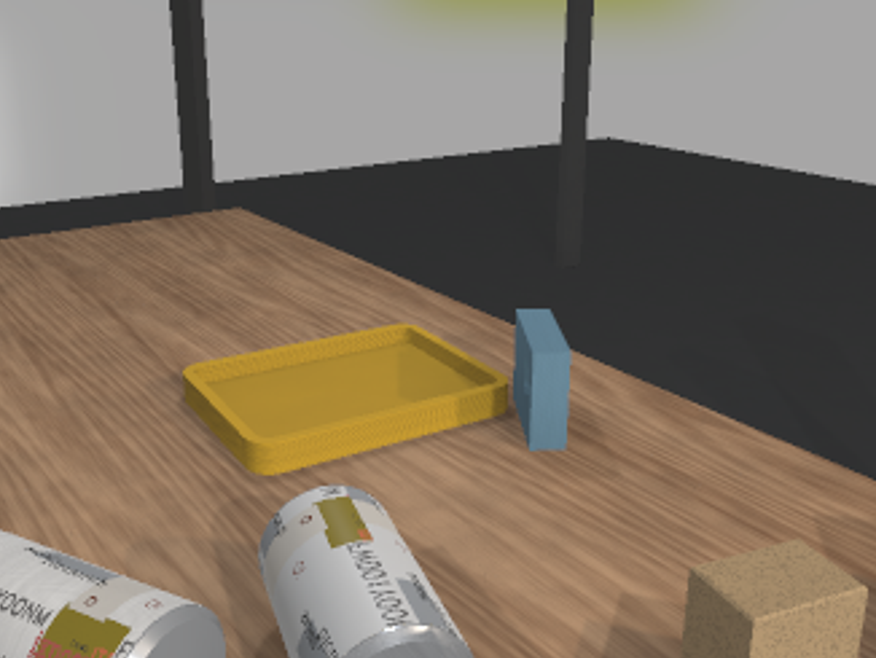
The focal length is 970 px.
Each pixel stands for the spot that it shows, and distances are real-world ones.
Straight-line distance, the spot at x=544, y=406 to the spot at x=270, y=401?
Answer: 20.0 centimetres.
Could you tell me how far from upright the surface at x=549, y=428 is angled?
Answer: 0°.
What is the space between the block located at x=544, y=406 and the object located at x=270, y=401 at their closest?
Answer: 0.6 centimetres.
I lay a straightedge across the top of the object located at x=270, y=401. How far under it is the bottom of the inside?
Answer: 1.4 centimetres.
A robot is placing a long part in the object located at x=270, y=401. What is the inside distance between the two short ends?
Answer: 18.4 centimetres.
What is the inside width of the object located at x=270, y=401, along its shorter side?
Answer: 13.9 centimetres.
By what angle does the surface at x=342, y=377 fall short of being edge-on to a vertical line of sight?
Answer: 90°.
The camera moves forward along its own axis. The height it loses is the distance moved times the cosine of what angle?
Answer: 70°.
